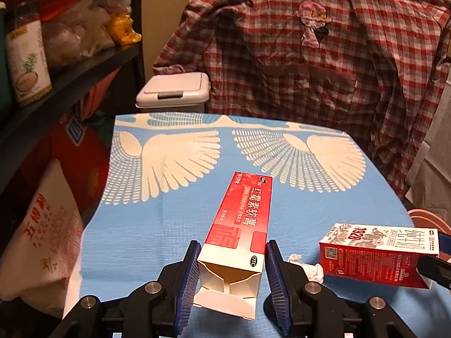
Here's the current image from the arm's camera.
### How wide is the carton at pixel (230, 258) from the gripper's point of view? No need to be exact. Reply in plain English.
About 33 mm, judging by the image.

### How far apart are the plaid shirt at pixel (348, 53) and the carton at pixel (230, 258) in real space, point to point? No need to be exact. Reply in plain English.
~659 mm

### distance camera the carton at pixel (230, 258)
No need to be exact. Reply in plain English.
Roughly 111 mm from the viewpoint.

